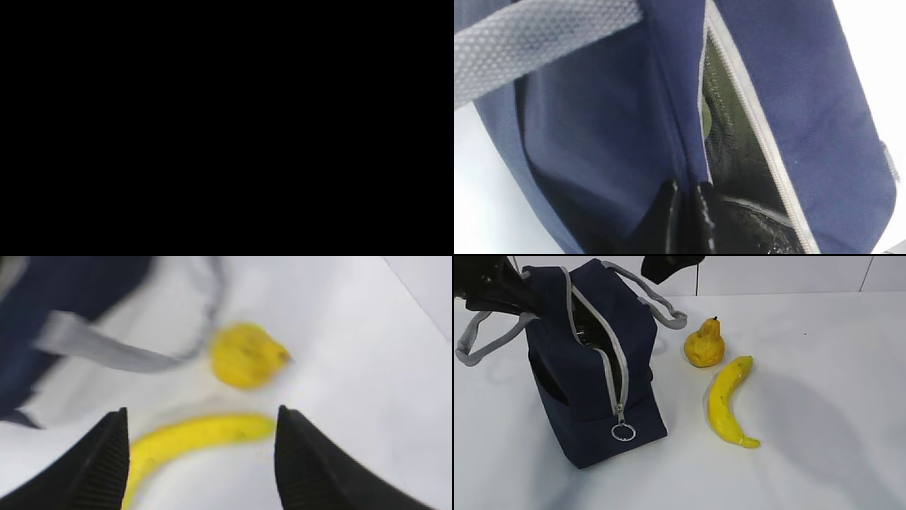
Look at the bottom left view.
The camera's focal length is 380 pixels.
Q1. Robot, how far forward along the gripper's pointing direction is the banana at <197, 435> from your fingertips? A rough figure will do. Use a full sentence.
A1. In the pointing direction, the distance still to close between the jaws and the banana at <197, 435> is 22 centimetres.

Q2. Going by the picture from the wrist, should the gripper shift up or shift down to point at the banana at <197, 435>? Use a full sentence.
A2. To aim directly at the banana at <197, 435>, the end effector must shift, in its own camera frame, down.

